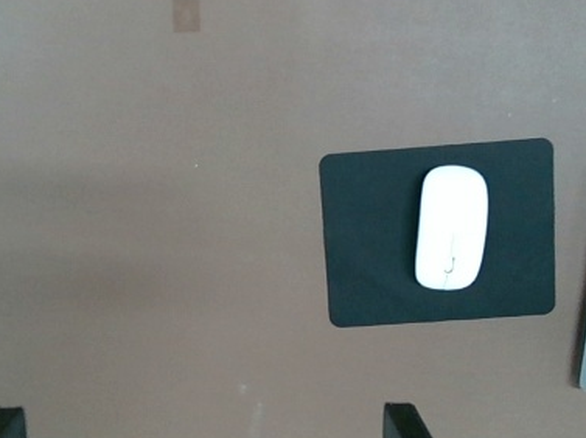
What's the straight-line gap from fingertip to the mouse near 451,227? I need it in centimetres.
Roughly 41.2 centimetres.

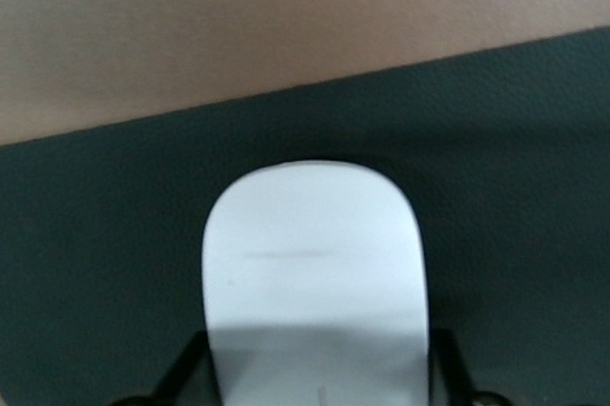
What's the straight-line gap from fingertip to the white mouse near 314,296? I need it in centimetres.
Roughly 3.8 centimetres.

